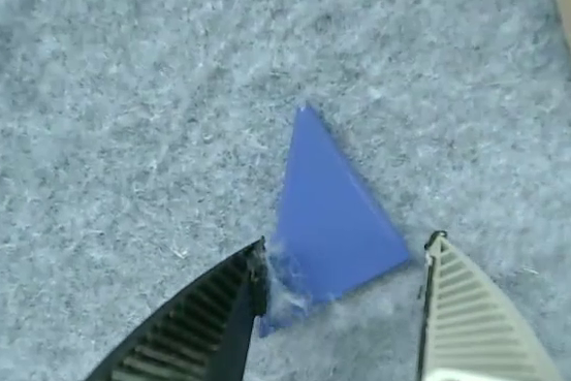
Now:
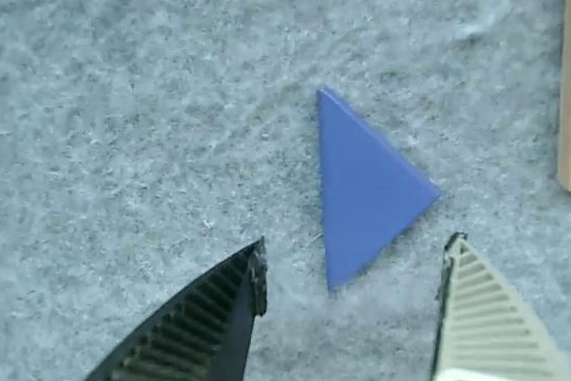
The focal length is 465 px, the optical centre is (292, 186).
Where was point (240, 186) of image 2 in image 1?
[201, 202]
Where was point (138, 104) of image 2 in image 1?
[62, 146]
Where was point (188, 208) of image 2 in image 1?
[154, 242]
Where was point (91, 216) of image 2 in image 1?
[60, 279]
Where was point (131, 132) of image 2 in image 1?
[66, 178]
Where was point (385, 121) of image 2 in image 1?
[335, 79]
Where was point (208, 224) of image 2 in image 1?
[180, 254]
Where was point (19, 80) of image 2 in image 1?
out of view
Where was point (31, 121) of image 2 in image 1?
out of view
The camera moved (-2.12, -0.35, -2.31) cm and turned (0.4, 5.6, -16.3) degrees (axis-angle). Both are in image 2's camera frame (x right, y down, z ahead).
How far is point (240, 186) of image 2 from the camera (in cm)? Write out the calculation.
Same point in image 1: (201, 202)
Lens distortion: small
With the camera's turn undone = (201, 202) rotated by (-0.4, -5.6, 16.3) degrees = (152, 172)
Shift in x = 152 - 240 = -88 px
Pixels from centre = 152 - 292 = -140 px
Depth = (focal length × move right - pixels from centre × move ahead) / shift = (465 × (-2.12) - (-140) × (-2.31)) / (-88) = (-985.8 - 323.4) / (-88) = -1309.2 / (-88) = 14.9 cm
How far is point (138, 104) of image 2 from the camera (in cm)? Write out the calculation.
Same point in image 1: (62, 146)
Lens distortion: small
With the camera's turn undone = (62, 146) rotated by (-0.4, -5.6, 16.3) degrees = (25, 74)
Shift in x = 25 - 138 = -113 px
Pixels from centre = 25 - 292 = -267 px
Depth = (focal length × move right - pixels from centre × move ahead) / shift = (465 × (-2.12) - (-267) × (-2.31)) / (-113) = (-985.8 - 616.77) / (-113) = -1602.57 / (-113) = 14.2 cm
